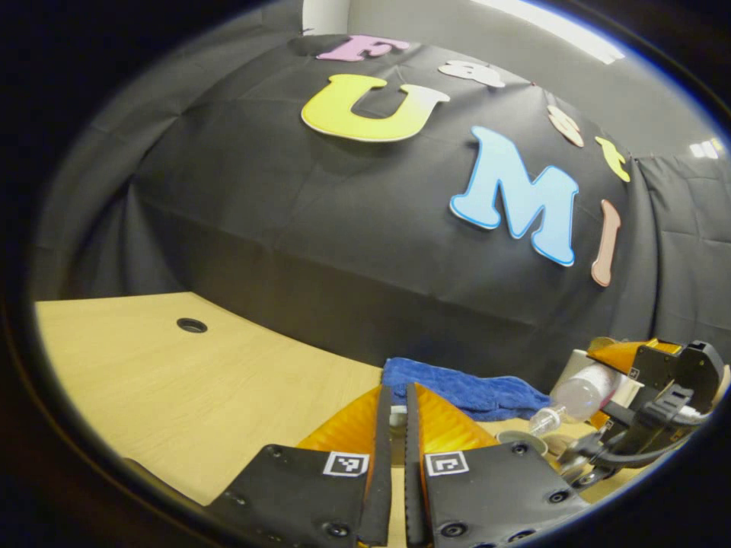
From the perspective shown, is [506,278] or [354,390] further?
[506,278]

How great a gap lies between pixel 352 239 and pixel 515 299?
0.39 m

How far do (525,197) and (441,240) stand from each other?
27.2 cm

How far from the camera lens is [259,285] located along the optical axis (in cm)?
49.7

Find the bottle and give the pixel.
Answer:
(578, 394)

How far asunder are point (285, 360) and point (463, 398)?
12.25 inches

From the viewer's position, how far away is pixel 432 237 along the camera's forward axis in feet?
1.58

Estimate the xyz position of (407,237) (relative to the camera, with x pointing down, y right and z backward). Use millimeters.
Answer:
(-86, 85, -481)

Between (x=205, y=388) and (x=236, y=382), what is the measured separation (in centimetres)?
4.9

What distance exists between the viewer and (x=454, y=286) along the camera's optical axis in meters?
0.48

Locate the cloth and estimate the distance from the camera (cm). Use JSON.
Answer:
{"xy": [464, 392], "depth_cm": 35.1}

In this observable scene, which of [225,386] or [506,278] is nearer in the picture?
[225,386]

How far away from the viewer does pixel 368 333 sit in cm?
48.7

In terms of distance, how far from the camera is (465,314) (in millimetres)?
476

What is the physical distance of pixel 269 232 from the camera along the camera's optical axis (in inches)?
19.19

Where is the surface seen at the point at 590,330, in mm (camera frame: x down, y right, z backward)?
(189, 658, -468)

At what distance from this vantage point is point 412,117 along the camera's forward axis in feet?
1.57

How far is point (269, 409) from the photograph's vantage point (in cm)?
22.8

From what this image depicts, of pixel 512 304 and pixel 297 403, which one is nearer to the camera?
pixel 297 403
